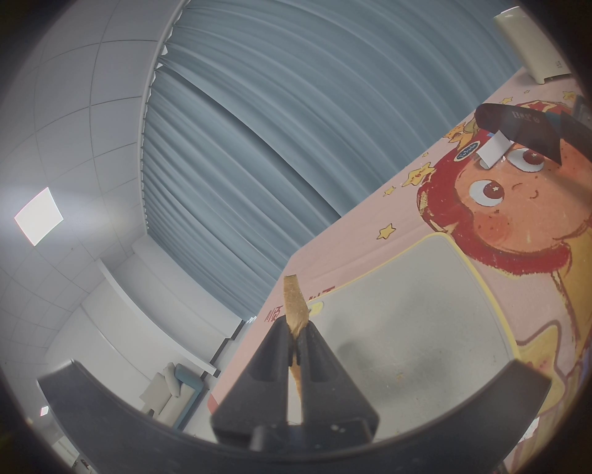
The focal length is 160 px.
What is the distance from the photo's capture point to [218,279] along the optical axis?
91.00 inches

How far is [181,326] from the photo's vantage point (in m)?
2.516

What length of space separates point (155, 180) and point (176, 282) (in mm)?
2049

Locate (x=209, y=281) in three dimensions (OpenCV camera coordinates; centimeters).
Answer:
(-149.5, 77.7, 250.9)

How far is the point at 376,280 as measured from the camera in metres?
0.188

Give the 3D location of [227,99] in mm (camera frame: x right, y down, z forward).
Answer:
(-451, -902, 794)

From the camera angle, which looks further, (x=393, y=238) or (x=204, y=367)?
(x=204, y=367)

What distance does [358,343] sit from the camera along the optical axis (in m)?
0.140

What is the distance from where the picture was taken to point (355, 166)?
2.760 feet

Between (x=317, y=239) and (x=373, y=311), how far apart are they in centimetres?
39.0

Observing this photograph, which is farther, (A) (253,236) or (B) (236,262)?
(B) (236,262)

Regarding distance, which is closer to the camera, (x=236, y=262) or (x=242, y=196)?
(x=242, y=196)

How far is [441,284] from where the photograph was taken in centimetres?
11.0

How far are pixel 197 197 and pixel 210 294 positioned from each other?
229.6 cm

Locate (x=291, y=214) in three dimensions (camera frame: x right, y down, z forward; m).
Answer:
(-0.035, -0.160, 1.139)

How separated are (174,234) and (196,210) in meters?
0.990

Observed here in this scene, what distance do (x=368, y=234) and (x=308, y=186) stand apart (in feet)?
2.498

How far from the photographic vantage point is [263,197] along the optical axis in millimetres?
1158

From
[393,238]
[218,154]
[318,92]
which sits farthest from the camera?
[218,154]

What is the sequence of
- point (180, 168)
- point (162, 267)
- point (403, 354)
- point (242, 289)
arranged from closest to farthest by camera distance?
point (403, 354) → point (180, 168) → point (242, 289) → point (162, 267)

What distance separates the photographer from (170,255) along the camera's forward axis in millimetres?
2732

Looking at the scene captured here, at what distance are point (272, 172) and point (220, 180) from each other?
524 millimetres

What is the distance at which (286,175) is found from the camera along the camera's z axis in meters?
0.977
